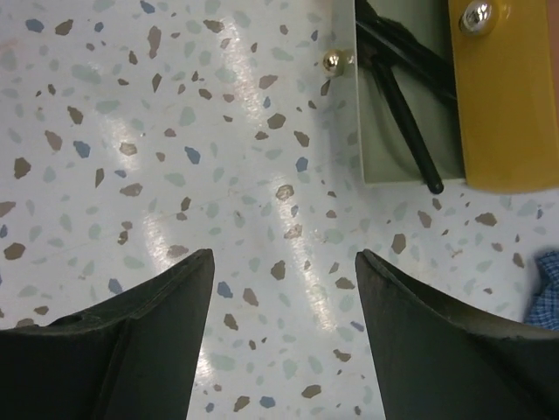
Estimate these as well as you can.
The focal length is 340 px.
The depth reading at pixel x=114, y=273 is 13 inches.
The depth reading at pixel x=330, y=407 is 14 inches.
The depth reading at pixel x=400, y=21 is 13 inches.
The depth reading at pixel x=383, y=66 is 12 inches.
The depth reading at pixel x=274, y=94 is 14 inches.
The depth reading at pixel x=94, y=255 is 13 inches.
